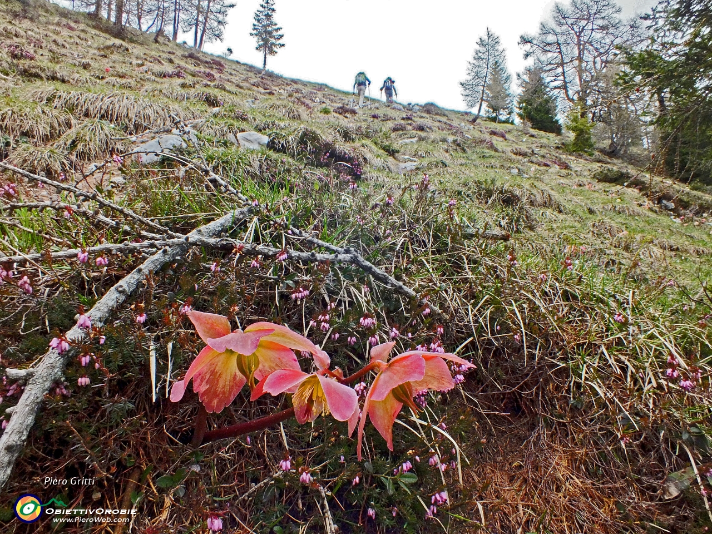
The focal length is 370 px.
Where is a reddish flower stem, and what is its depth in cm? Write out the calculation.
Location: (258, 421)
Edge pixels: (193, 441), (375, 366)
Apparent size = sqrt((375 - 193)^2 + (441 - 366)^2) = 197 px
Real size ≈ 11.6 cm
Depth = focal length * real size / apparent size = 370 * 11.6 / 197 = 21.8 cm
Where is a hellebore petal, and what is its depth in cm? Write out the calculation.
Location: (292, 341)
Edge pixels: (250, 325), (330, 360)
Apparent size = sqrt((330 - 250)^2 + (360 - 325)^2) = 87 px
Real size ≈ 4.3 cm
Depth = focal length * real size / apparent size = 370 * 4.3 / 87 = 18.3 cm
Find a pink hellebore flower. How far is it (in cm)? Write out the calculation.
Location: (239, 357)
Edge pixels: (173, 384), (309, 340)
Apparent size = sqrt((309 - 173)^2 + (384 - 340)^2) = 143 px
Real size ≈ 7.2 cm
Depth = focal length * real size / apparent size = 370 * 7.2 / 143 = 18.6 cm
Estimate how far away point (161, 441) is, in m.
0.25
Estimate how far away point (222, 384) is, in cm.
18.6
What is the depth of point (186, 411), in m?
0.27
